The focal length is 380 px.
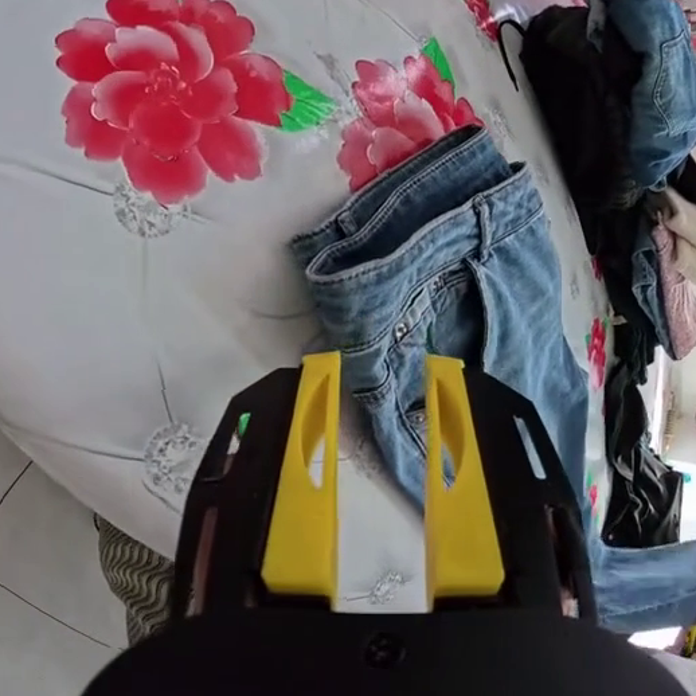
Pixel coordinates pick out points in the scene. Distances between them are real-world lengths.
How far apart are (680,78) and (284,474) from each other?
610 mm

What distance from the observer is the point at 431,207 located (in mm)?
229

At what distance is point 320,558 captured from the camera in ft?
0.210

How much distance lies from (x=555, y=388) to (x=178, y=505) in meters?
0.407

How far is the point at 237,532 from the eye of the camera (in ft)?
0.225

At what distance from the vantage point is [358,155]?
23.6cm

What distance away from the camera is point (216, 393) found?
18.0cm

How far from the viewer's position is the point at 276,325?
0.202 metres

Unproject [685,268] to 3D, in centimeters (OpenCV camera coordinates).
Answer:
(63.4, -15.9, 52.4)

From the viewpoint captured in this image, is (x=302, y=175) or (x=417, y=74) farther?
(x=417, y=74)

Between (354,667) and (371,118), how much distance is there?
287 millimetres

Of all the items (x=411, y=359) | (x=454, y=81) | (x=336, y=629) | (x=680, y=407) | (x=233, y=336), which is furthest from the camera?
(x=680, y=407)

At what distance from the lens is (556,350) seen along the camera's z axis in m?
0.383

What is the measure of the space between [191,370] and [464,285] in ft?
0.620

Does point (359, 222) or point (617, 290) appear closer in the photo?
point (359, 222)

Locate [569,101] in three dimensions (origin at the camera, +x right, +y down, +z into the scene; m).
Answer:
(0.289, -0.340, 0.392)

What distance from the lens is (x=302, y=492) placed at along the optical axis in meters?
0.076

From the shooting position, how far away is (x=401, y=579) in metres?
0.266

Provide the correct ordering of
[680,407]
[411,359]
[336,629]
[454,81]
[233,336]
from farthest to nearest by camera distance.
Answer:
[680,407] > [454,81] > [411,359] > [233,336] > [336,629]

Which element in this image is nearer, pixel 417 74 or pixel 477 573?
pixel 477 573

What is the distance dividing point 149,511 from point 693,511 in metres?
2.971

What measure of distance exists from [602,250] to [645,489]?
2.697 ft

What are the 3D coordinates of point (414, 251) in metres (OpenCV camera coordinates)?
(0.037, -0.054, 0.206)
